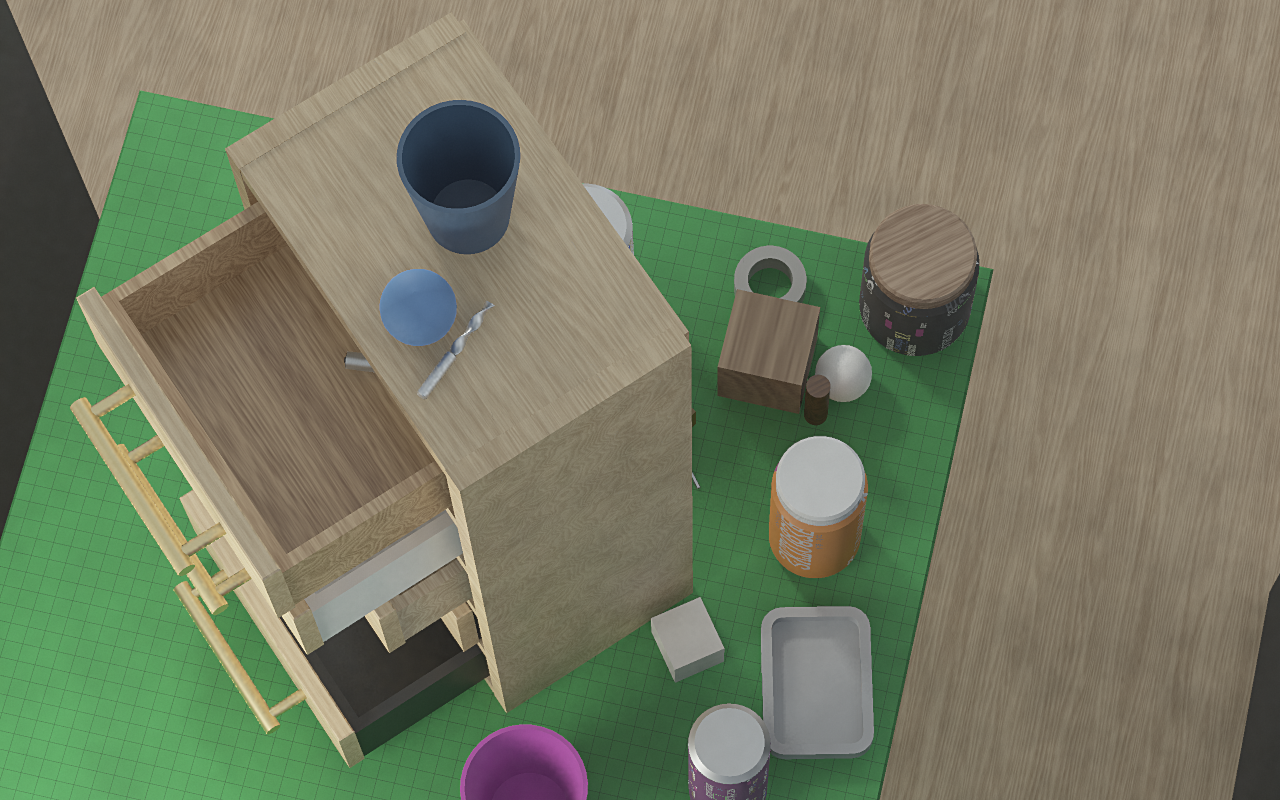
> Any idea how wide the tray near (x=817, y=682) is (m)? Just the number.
0.07
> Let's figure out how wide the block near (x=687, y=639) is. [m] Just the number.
0.04
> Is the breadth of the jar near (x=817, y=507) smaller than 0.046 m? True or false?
False.
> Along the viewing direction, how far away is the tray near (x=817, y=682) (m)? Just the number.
2.35
